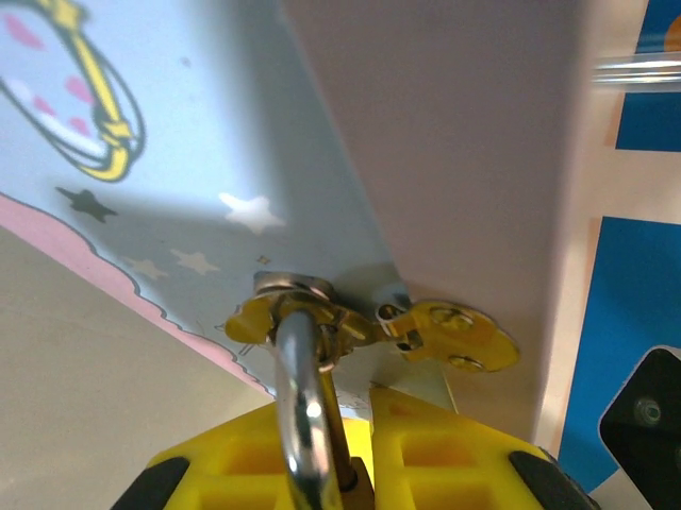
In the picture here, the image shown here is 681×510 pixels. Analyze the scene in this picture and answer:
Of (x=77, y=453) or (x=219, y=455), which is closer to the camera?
(x=219, y=455)

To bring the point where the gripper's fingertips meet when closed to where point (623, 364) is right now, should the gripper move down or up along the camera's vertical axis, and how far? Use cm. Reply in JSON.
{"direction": "down", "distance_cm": 11.7}

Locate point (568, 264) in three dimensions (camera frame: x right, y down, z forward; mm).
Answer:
(343, 15, 626)

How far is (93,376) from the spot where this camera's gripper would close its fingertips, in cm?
6.4

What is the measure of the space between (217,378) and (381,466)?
0.09 meters

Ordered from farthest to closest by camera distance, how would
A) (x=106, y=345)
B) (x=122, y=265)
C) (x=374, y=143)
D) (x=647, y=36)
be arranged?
1. (x=647, y=36)
2. (x=106, y=345)
3. (x=122, y=265)
4. (x=374, y=143)

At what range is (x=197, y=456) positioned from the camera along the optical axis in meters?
0.06

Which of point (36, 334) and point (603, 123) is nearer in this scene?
point (36, 334)

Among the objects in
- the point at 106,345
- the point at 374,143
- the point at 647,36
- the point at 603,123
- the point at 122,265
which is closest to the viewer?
the point at 374,143

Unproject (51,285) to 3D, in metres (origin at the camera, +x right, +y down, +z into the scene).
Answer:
(-0.063, 0.007, 0.091)

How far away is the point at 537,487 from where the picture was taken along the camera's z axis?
5.6cm

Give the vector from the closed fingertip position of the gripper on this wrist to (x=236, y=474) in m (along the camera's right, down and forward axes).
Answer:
(-0.018, -0.001, -0.029)

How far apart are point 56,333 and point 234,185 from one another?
0.220 ft

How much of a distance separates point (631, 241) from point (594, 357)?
0.580 ft

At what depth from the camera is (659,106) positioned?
628mm

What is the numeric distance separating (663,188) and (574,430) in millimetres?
371

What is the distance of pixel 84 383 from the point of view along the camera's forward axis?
3.96 inches

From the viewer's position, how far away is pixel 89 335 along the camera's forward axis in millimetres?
100

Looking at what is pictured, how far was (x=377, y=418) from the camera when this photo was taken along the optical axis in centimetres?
7.6

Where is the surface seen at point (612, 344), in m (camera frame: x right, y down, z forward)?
(0.379, 0.126, 0.579)

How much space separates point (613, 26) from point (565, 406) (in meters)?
0.54

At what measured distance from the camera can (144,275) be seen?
0.09 metres

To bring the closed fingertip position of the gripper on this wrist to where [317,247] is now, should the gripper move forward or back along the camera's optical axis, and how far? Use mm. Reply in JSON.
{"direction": "back", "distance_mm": 31}

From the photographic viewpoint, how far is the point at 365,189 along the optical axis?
52 millimetres

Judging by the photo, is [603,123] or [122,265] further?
[603,123]

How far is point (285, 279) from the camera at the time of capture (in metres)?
0.07
